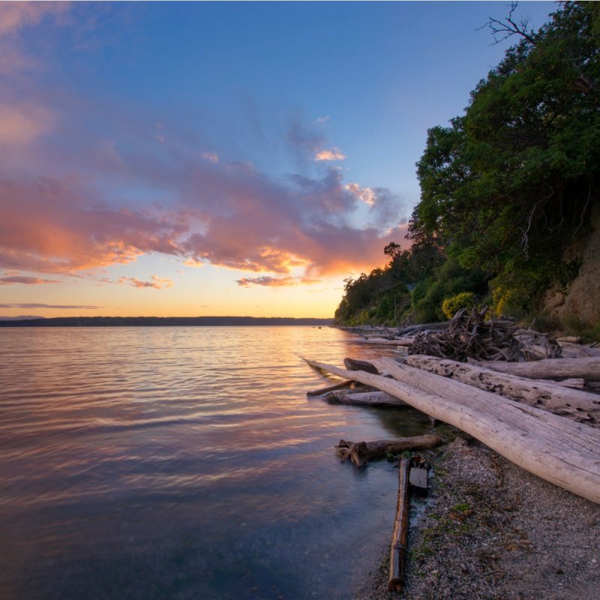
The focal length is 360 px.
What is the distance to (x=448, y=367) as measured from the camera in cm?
877

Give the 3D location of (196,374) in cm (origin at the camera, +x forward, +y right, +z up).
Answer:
(1556, -440, -319)

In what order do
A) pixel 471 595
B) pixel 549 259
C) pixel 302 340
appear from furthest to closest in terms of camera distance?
1. pixel 302 340
2. pixel 549 259
3. pixel 471 595

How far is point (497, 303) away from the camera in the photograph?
964 inches

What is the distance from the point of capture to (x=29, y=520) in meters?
3.95

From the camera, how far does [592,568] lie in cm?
275

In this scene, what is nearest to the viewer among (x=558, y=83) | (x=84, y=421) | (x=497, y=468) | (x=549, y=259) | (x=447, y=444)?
(x=497, y=468)

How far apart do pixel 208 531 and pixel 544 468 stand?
12.0ft

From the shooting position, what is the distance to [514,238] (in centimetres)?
1689

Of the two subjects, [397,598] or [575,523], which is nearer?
[397,598]

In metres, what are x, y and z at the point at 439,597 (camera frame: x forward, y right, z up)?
(2.62, 1.00, -2.13)

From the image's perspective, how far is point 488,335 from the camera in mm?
11477

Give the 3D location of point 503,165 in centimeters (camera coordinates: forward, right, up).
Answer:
(1520, 850, 562)

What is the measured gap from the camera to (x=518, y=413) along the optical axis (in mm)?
5395

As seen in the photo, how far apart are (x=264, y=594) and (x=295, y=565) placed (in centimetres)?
41

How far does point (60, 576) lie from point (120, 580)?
53cm

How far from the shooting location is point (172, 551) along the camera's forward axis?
11.2 feet

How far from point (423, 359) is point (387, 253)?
237 feet

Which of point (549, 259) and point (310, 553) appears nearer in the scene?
point (310, 553)

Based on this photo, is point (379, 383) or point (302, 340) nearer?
point (379, 383)

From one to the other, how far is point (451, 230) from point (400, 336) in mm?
16724

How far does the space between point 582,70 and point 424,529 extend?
18.7 m

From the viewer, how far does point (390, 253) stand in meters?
78.9
